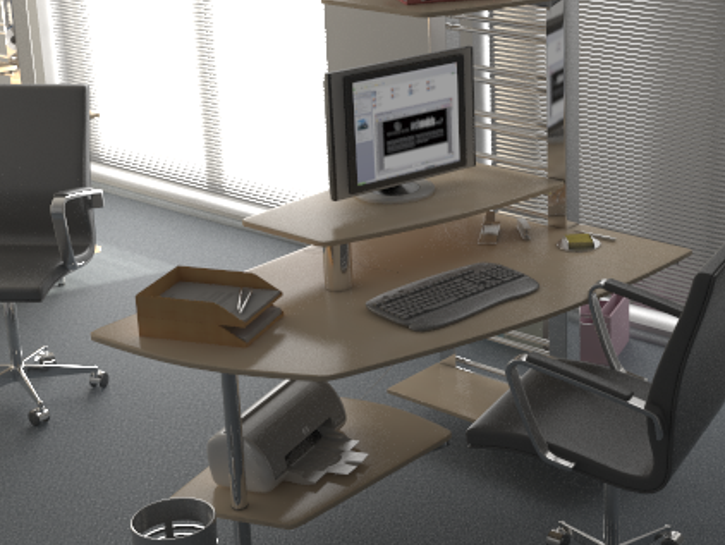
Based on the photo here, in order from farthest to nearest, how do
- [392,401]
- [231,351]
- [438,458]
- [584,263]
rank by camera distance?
1. [392,401]
2. [438,458]
3. [584,263]
4. [231,351]

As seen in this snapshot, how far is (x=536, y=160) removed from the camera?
591cm

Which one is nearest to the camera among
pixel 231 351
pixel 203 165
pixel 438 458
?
pixel 231 351

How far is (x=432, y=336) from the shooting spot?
13.0 feet

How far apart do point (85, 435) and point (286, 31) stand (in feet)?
7.28

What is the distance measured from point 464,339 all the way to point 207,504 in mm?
775

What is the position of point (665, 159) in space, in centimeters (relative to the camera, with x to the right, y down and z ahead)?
(110, -41, 548)

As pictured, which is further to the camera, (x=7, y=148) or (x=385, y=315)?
(x=7, y=148)

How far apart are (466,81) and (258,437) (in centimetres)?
124

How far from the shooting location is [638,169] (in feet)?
18.3

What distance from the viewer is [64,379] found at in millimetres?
5655

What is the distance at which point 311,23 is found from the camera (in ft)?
22.0

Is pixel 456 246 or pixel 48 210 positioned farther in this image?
pixel 48 210

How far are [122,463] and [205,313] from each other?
3.95 ft

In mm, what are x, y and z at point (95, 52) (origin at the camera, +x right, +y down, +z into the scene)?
(-1301, -1082, 7631)

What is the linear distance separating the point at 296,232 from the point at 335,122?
33 centimetres

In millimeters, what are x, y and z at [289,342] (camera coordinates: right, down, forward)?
(-184, 180, 3982)

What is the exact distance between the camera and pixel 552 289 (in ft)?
13.9

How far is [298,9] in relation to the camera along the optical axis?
6574 millimetres

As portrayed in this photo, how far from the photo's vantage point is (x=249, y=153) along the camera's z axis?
23.1 feet

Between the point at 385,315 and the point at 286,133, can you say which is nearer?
the point at 385,315

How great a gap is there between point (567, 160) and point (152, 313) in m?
1.38

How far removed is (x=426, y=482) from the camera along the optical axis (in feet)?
15.6
